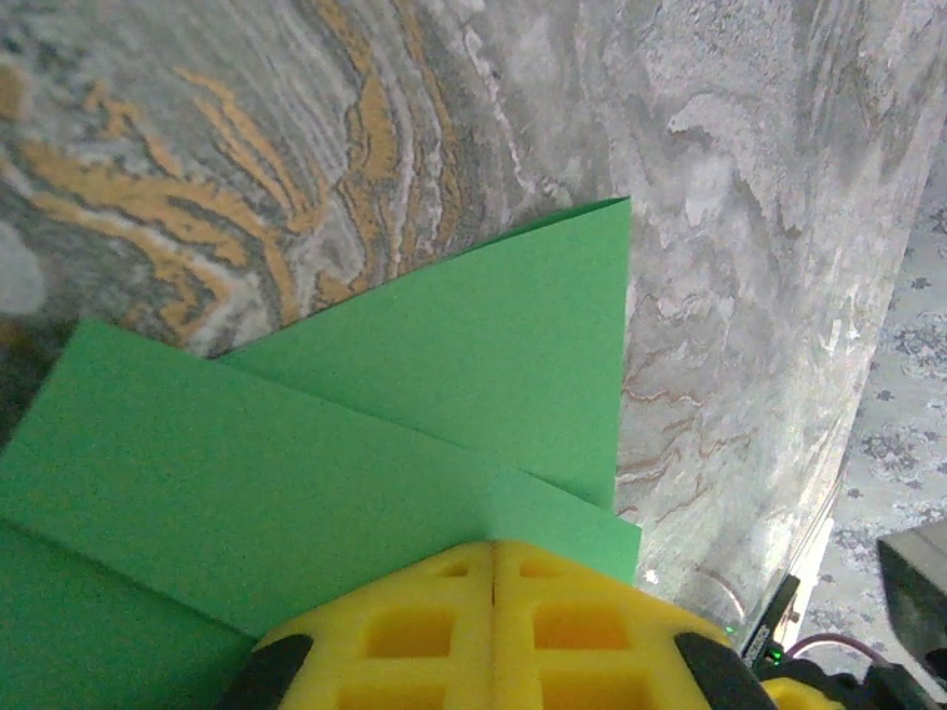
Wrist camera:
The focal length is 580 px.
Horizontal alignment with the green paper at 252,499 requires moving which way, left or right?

left

